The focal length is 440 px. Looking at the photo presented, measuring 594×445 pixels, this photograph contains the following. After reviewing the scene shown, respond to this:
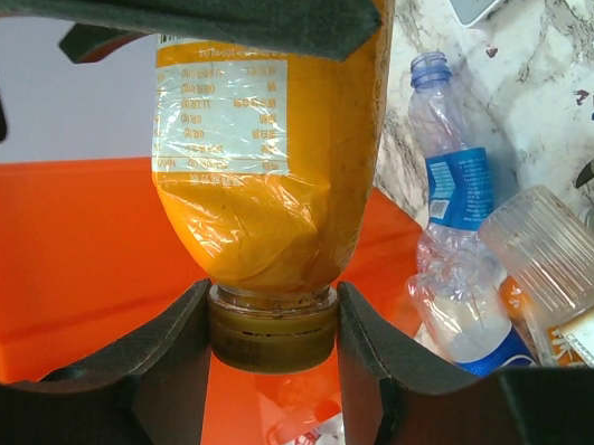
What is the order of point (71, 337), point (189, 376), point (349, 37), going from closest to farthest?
point (349, 37), point (189, 376), point (71, 337)

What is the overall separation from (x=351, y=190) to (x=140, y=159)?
355mm

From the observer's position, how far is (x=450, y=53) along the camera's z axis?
379mm

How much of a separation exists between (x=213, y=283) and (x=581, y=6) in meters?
0.307

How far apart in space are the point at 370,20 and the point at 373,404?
70 mm

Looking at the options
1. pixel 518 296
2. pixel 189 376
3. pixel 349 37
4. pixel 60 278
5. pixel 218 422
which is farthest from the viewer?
pixel 218 422

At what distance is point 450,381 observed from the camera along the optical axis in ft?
0.227

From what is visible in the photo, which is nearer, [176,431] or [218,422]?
[176,431]

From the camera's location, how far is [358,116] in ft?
0.349

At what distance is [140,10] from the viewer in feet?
0.274

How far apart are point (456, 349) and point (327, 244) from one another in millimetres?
240

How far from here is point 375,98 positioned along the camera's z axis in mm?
111

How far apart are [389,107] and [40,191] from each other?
326mm

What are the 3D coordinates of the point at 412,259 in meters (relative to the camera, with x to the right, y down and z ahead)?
(0.105, 0.034, 0.400)

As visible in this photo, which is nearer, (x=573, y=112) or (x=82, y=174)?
(x=573, y=112)

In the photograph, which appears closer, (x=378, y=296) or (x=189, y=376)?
(x=189, y=376)

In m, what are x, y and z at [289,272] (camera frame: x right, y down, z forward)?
(-0.002, 0.013, 0.110)

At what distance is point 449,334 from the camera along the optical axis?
1.025 feet

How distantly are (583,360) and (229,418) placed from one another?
251 millimetres

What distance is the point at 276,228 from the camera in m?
0.106

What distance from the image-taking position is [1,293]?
24.7cm

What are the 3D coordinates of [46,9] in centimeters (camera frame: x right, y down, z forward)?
(-4.7, -4.0, 8.2)

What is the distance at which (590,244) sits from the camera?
0.256 metres
